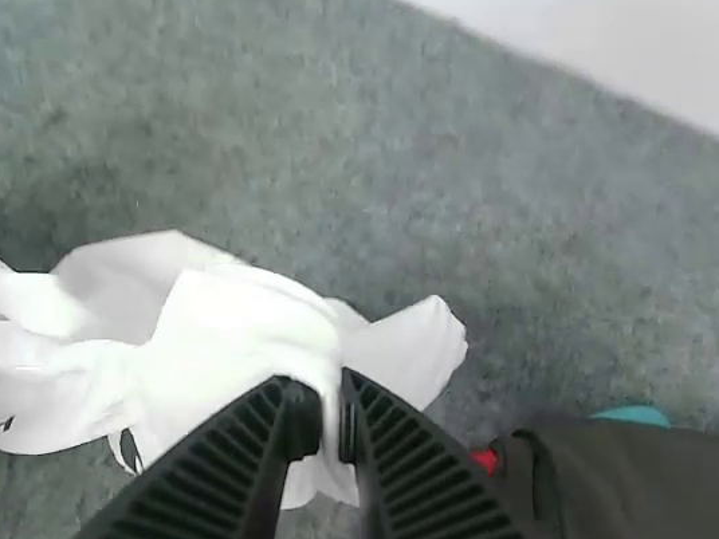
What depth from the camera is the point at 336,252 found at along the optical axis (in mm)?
377

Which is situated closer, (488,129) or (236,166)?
(236,166)

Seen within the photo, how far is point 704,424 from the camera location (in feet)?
1.27

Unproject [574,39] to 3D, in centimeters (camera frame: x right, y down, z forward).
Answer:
(15.6, -16.7, 44.2)

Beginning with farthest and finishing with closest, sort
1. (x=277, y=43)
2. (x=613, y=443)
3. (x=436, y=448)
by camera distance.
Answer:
(x=277, y=43) → (x=613, y=443) → (x=436, y=448)

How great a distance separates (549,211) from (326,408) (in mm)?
326

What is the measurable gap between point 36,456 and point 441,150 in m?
0.30

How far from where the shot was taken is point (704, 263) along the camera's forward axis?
42.8cm

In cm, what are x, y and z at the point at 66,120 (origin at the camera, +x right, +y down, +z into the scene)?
(-17.6, -9.0, 37.1)

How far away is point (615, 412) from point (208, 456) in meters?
0.31

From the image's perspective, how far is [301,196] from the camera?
0.39 m

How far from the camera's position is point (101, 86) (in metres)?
0.38

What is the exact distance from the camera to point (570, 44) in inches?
17.59

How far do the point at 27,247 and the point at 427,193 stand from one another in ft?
0.79

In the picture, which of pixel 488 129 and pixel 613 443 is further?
pixel 488 129

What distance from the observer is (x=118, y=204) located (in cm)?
36.1

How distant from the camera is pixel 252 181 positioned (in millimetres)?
382
